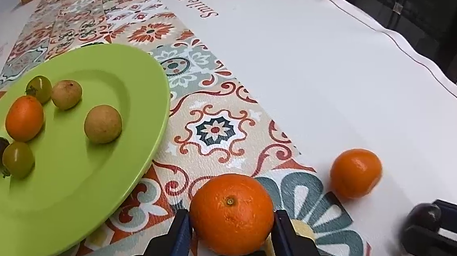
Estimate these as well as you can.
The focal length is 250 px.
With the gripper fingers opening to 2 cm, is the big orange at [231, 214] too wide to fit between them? yes
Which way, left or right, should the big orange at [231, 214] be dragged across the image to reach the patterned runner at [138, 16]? left
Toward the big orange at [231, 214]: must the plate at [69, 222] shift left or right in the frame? right
